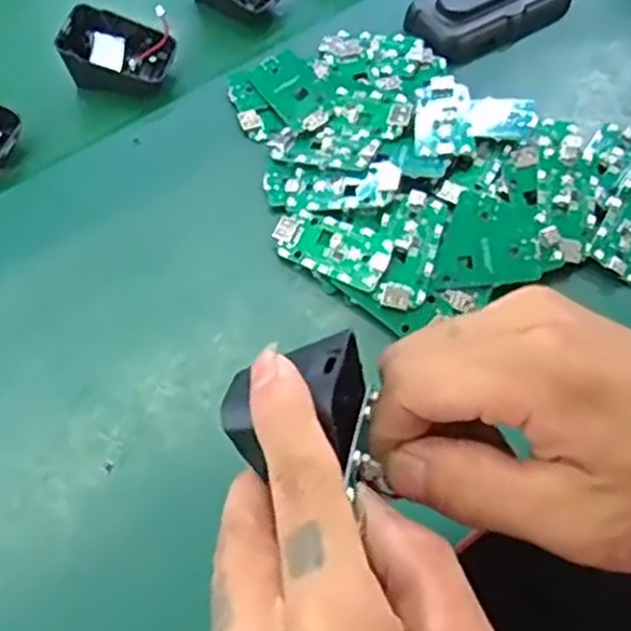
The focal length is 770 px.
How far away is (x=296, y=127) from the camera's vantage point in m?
0.445

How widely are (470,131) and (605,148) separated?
0.272ft

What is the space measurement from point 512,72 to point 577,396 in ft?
1.017

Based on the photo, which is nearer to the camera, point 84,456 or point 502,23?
point 84,456

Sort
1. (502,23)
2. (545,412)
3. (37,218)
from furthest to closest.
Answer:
(502,23) → (37,218) → (545,412)

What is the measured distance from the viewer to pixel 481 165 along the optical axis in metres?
0.424

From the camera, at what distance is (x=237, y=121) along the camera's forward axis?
17.85 inches

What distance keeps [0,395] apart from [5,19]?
471 mm

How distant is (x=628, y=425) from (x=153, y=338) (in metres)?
0.248

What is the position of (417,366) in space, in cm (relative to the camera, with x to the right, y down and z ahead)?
(3.0, 1.4, 22.9)

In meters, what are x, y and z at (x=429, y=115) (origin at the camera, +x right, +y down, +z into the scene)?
(0.066, -0.115, 0.435)

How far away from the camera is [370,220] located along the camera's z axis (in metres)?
0.409

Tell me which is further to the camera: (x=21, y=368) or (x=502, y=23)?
(x=502, y=23)

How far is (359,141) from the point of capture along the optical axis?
432 mm

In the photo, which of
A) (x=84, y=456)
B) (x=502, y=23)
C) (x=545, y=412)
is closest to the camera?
(x=545, y=412)

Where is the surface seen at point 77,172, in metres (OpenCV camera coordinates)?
(-0.142, -0.085, 0.444)

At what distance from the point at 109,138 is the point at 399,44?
0.190m

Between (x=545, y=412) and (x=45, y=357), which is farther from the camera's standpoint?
(x=45, y=357)

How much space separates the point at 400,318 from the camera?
39.4 cm

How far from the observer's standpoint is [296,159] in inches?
17.03

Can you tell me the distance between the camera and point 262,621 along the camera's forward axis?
7.57 inches

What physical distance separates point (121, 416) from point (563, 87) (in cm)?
32.5

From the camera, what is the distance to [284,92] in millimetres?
455
